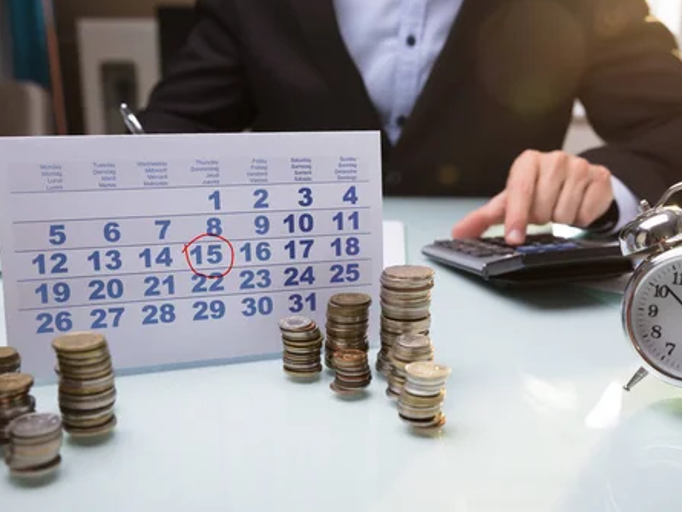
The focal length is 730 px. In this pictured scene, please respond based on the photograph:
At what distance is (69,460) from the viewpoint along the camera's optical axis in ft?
1.40

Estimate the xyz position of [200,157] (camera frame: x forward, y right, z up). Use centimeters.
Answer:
(56, -11, 8)

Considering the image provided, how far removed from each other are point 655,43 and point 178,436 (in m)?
1.37

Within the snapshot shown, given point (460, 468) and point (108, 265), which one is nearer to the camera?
point (460, 468)

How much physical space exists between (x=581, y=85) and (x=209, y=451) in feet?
4.84

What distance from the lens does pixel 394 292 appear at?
0.54 metres

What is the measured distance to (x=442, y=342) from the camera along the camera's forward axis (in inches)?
24.4

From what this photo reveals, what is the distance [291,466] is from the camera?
41cm

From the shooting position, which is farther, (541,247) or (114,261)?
(541,247)

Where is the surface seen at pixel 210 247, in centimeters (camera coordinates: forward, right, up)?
(57, -10, 1)

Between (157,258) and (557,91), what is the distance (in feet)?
4.37

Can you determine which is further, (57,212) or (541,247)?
(541,247)

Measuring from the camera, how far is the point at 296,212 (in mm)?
586

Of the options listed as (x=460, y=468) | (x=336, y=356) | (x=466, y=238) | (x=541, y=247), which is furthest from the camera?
(x=466, y=238)

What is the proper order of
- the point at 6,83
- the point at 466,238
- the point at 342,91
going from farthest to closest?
the point at 6,83
the point at 342,91
the point at 466,238

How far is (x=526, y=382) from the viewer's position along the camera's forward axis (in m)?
0.53

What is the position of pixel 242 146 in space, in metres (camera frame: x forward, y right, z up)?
(0.57, -0.08, 0.09)

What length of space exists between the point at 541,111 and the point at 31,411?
1.47m

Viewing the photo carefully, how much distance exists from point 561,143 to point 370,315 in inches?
51.6

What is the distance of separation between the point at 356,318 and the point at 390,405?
8 centimetres

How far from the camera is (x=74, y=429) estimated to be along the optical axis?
452 mm

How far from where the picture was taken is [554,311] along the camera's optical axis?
697 mm

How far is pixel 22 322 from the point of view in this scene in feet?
1.77
